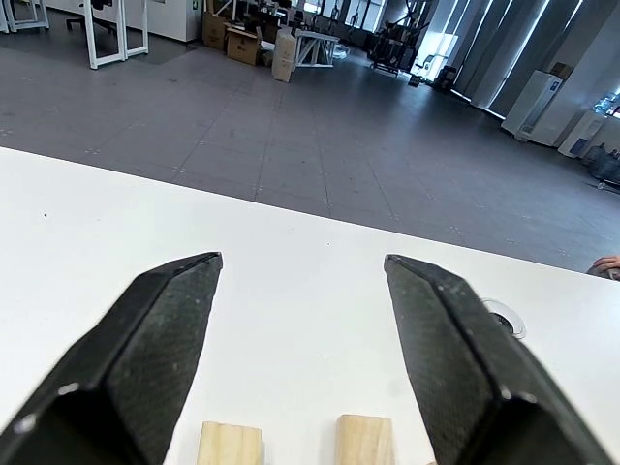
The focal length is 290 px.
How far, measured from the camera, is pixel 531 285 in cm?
38.5

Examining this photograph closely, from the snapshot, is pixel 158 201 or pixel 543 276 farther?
pixel 543 276

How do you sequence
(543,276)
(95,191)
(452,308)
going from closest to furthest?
(452,308) < (95,191) < (543,276)

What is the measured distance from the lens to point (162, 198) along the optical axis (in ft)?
1.05

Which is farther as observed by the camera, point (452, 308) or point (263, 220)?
point (263, 220)

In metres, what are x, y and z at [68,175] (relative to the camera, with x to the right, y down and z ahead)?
(-0.252, -0.075, 0.306)

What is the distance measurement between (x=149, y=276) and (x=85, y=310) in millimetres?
189

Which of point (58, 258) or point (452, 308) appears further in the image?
point (58, 258)

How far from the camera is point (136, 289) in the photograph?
0.07 m

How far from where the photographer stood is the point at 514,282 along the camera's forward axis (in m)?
0.38

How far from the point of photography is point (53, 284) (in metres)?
0.22

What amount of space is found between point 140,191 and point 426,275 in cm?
33.0

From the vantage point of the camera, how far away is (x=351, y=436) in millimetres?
176

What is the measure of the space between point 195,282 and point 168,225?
239 mm

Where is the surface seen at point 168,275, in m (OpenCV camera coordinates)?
(-0.034, 0.007, 0.070)

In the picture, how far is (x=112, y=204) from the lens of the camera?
29.2cm

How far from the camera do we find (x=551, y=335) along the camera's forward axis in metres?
0.32

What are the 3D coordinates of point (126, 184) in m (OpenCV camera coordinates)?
(-0.199, -0.069, 0.320)

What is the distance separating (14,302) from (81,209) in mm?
108

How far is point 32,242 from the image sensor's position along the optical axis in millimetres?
238

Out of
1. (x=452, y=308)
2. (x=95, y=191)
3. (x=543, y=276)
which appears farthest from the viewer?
(x=543, y=276)

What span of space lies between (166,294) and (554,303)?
0.46 m

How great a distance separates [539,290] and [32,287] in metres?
0.53
